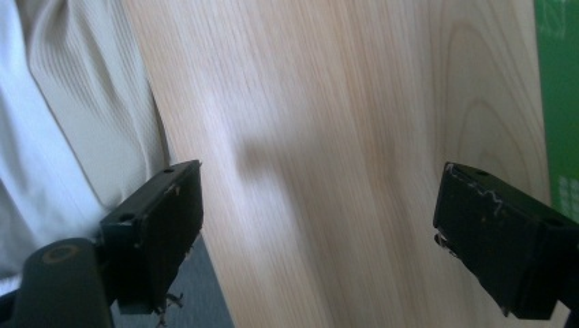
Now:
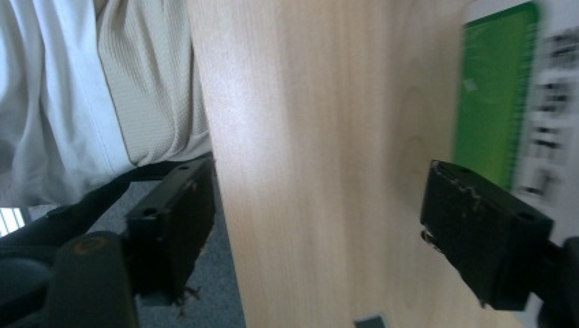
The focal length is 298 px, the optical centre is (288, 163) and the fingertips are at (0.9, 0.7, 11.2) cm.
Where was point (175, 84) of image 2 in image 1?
[133, 96]
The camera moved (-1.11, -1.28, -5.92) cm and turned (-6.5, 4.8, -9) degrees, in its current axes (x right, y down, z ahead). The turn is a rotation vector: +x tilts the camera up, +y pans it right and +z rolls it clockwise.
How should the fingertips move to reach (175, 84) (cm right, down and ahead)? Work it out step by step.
Same point in image 1: (133, 96)
Lens distortion: small
Without the rotation = (133, 96) rotated by (6.5, -4.8, 9) degrees = (110, 27)
Disparity in x = 110 − 175 = -65 px
Pixels from centre = 110 − 288 = -178 px
Depth = (focal length × move right − pixels from centre × move ahead) ÷ disparity = (298 × (-1.11) − (-178) × (-5.92)) ÷ (-65) = (-330.78 − 1053.76) ÷ (-65) = -1384.54 ÷ (-65) = 21.3 cm
Right of the camera = (x − centre x) × depth ÷ focal length = (175 − 288) × 21.3 ÷ 298 = -8.1 cm
Down from the camera = (y − centre y) × depth ÷ focal length = (84 − 163) × 21.3 ÷ 298 = -5.6 cm
Offset = (right, down, depth) − fingertips = (-8.1, -5.6, 21.3) − (0.9, 0.7, 11.2) = (-9.0, -6.3, 10.1) cm
Between the fingers? no
